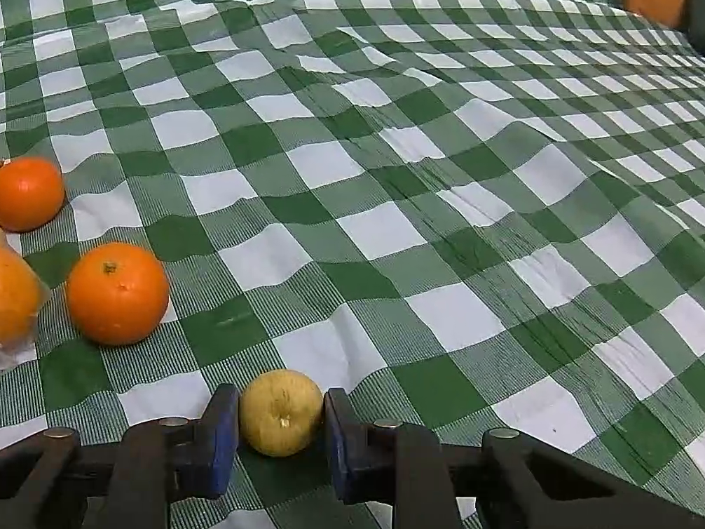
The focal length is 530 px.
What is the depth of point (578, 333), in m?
0.193
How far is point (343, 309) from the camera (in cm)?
19.8
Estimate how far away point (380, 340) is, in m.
0.187
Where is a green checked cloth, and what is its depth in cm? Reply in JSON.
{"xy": [335, 61], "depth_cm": 36.9}
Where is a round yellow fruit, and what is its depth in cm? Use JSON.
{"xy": [280, 403], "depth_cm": 13.6}
